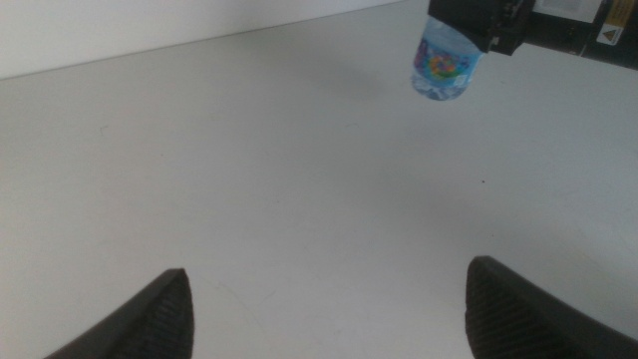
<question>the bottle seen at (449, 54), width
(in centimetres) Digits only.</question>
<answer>5.8</answer>
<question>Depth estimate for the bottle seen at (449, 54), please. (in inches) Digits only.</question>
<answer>16.6</answer>
